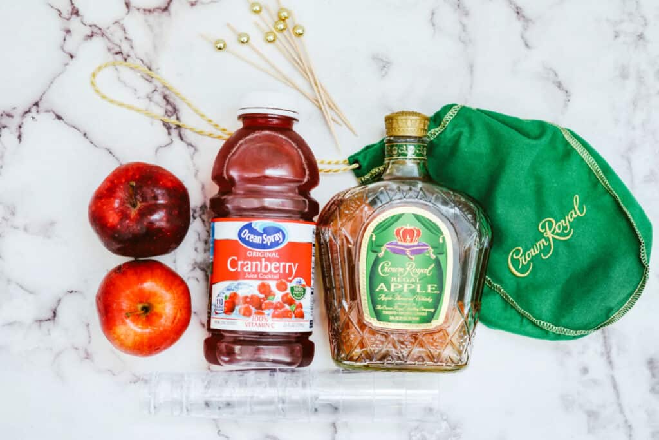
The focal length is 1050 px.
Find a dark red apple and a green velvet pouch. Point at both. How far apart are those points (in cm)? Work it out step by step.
Dark red apple: pixel (140, 211), depth ≈ 83.6 cm
Green velvet pouch: pixel (541, 221), depth ≈ 88.4 cm
Difference in the image plane ≈ 32.9 cm
Depth difference = 88.4 - 83.6 = 4.8 cm
Straight-line distance = √(difference in the image plane² + depth difference²) = √(32.9² + 4.8²) = 33.2 cm
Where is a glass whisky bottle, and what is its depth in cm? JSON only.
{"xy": [403, 264], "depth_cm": 84.7}
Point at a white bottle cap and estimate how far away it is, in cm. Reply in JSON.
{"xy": [268, 104], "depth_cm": 84.5}
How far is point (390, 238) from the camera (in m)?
0.848
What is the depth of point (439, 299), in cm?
85.0
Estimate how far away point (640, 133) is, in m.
0.932
